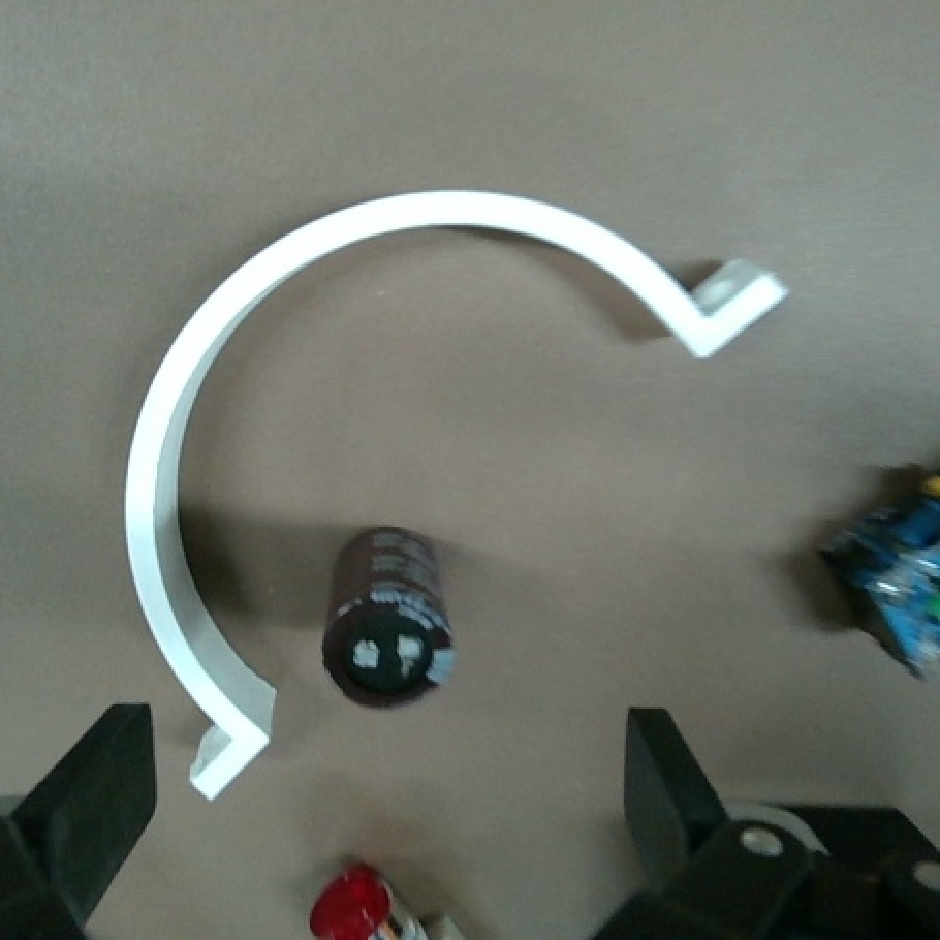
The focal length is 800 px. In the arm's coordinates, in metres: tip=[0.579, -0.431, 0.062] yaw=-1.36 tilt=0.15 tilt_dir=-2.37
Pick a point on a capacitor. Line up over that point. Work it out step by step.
Capacitor: at (389, 651)
Going straight down, the gripper lands at: (388, 707)
Offset right in the picture ≈ 0.001 m
Offset up in the picture ≈ 0.014 m
Picture right, in the arm's axes = (cos(yaw), sin(yaw)) = (cos(-1.36), sin(-1.36)) = (0.209, -0.978)
Picture up, in the arm's axes = (-sin(yaw), cos(yaw)) = (0.978, 0.209)
Move = offset right × picture right + offset up × picture up = 0.001 × (0.209, -0.978) + 0.014 × (0.978, 0.209) = (0.014, 0.002) m
Target = tip + move = (0.579, -0.431) + (0.014, 0.002) = (0.593, -0.429) m
Distance to move = √(0.014² + 0.002²) = 0.014 m
Lined up to begin with (within 0.02 m)? 0.014 < 0.02, so yes
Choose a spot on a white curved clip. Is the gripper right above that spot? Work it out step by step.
White curved clip: at (738, 294)
Going straight down, the gripper lands at: (388, 707)
Offset right in the picture ≈ 0.086 m
Offset up in the picture ≈ 0.090 m
Picture right, in the arm's axes = (cos(yaw), sin(yaw)) = (cos(-1.36), sin(-1.36)) = (0.209, -0.978)
Picture up, in the arm's axes = (-sin(yaw), cos(yaw)) = (0.978, 0.209)
Move = offset right × picture right + offset up × picture up = 0.086 × (0.209, -0.978) + 0.090 × (0.978, 0.209) = (0.106, -0.065) m
Target = tip + move = (0.579, -0.431) + (0.106, -0.065) = (0.685, -0.496) m
Distance to move = √(0.106² + (-0.065)²) = 0.124 m
Lined up (within 0.02 m)? 0.124 ≥ 0.02, so no
